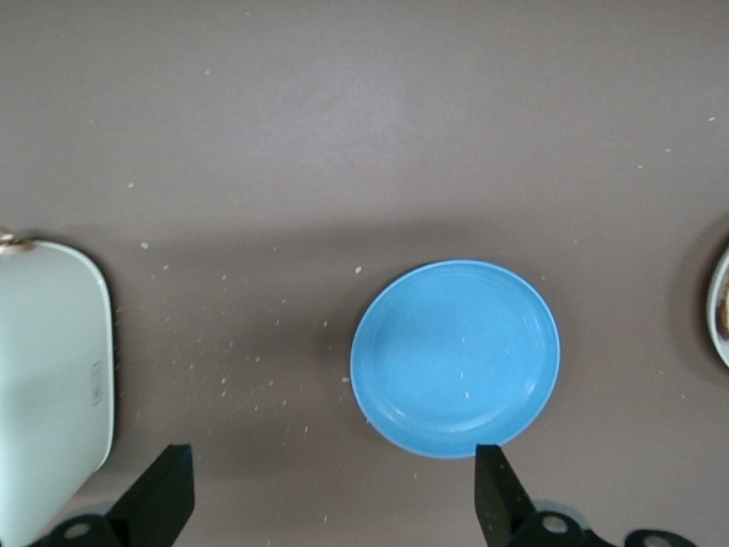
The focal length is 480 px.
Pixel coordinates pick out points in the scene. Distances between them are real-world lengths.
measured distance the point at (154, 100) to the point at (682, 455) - 0.63 m
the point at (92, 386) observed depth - 0.41 m
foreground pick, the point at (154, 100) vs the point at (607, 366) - the point at (154, 100)
